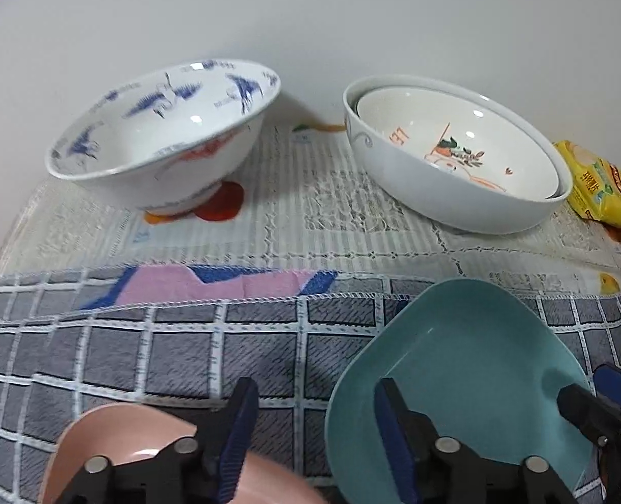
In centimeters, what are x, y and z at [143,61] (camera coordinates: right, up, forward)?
(-16.6, 20.2, 24.4)

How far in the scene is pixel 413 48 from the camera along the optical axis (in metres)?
0.259

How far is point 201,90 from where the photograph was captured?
25.8cm

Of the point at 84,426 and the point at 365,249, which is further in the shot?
the point at 365,249

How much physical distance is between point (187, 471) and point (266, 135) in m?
0.300

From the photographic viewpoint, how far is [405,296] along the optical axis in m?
0.171

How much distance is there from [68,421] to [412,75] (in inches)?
15.78

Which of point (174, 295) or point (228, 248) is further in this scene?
point (228, 248)

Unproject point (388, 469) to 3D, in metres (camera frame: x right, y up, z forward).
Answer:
(0.035, -0.096, 0.113)

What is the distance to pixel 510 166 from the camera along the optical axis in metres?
0.253

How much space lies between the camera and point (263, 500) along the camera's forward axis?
0.294 ft

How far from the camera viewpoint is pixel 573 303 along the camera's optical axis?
179mm

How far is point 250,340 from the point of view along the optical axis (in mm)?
148

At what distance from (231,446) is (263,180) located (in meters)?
0.217

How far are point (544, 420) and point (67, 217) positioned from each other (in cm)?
40.3

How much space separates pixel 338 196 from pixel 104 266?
0.185 meters

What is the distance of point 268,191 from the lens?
0.247 meters

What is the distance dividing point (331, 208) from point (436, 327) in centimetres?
11.9

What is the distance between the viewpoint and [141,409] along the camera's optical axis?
4.14 inches

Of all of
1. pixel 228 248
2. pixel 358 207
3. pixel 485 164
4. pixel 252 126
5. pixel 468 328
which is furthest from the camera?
pixel 485 164

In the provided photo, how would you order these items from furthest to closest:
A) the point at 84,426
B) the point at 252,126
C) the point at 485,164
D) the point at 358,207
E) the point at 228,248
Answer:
1. the point at 485,164
2. the point at 358,207
3. the point at 228,248
4. the point at 252,126
5. the point at 84,426

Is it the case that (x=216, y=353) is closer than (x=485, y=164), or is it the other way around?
(x=216, y=353)

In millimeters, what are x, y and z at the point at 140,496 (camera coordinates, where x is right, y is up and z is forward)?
(-44, -58, 52)
